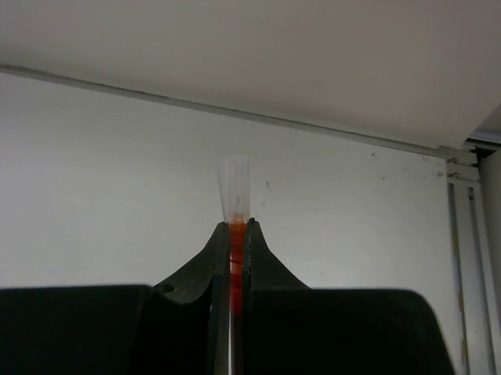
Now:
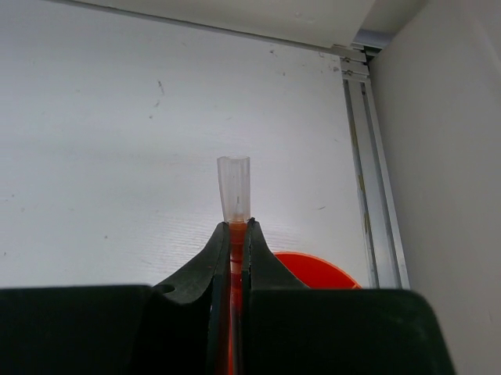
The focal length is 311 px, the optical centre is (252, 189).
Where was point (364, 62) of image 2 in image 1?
[474, 163]
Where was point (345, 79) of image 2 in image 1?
[450, 182]
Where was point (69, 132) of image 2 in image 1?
[193, 224]
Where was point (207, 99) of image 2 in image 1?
[308, 201]
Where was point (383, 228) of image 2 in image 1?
[485, 361]
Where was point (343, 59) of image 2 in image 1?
[449, 161]
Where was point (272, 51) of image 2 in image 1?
[373, 154]
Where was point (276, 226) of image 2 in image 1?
hidden
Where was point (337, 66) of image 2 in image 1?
[441, 171]
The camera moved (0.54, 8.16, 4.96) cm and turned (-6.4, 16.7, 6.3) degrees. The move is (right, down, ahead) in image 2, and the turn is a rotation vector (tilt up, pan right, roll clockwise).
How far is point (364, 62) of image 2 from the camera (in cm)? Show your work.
Match in image 1: (474, 163)
Lens distortion: small
Corrected for the turn = (474, 163) rotated by (6.4, -16.7, -6.3) degrees = (355, 117)
Parallax in y = 117 - 62 = 55 px
Pixels from centre = 117 - 189 = -72 px
Depth = (focal length * move down - pixels from centre * move ahead) / parallax = (311 * 8.16 - (-72) * 4.96) / 55 = (2537.76 - (-357.12)) / 55 = 2894.88 / 55 = 52.6 cm
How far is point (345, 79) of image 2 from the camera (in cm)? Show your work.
Match in image 1: (450, 182)
Lens distortion: small
Corrected for the turn = (450, 182) rotated by (6.4, -16.7, -6.3) degrees = (338, 135)
Parallax in y = 135 - 79 = 56 px
Pixels from centre = 135 - 189 = -54 px
Depth = (focal length * move down - pixels from centre * move ahead) / parallax = (311 * 8.16 - (-54) * 4.96) / 56 = (2537.76 - (-267.84)) / 56 = 2805.6 / 56 = 50.1 cm
